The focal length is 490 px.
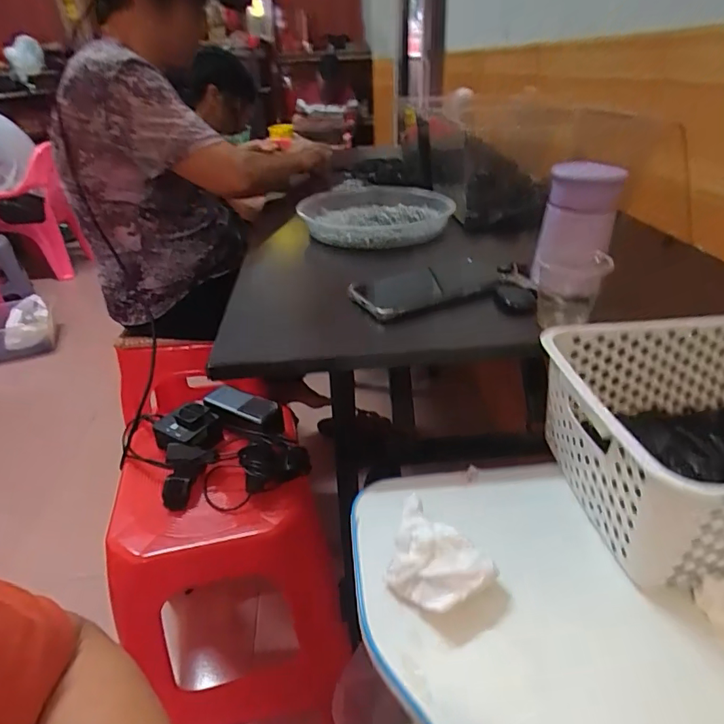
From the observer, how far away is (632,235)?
2.230 ft

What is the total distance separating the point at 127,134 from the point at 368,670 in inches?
39.17

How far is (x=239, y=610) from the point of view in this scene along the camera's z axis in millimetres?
1023

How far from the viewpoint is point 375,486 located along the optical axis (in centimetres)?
44.1

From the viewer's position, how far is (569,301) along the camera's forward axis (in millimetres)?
500

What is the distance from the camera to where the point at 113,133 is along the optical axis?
908 mm

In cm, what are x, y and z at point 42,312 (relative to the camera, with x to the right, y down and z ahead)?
(-154.3, -23.9, 237.0)

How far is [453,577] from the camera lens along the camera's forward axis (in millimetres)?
330

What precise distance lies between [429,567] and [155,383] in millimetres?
995

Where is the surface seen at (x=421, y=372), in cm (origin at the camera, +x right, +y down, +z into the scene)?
(19.8, 3.6, 162.4)

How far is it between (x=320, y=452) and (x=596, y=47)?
120.8 cm

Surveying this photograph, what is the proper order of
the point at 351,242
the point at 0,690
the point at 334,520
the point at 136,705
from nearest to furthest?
the point at 0,690
the point at 136,705
the point at 351,242
the point at 334,520

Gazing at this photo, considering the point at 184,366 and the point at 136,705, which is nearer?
the point at 136,705

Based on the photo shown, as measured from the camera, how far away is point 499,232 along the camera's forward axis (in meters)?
0.760

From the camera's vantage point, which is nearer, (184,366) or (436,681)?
(436,681)

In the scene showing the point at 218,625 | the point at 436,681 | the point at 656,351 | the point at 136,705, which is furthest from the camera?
the point at 218,625

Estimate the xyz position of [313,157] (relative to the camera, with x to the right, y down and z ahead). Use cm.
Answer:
(-11.6, -48.6, 116.4)

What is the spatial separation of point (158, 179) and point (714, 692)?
1.042m

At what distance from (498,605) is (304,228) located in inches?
23.17

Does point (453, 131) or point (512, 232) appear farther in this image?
point (453, 131)

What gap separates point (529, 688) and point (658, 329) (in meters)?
0.329

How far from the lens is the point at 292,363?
44.6 centimetres

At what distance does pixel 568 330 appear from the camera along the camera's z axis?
1.479 feet
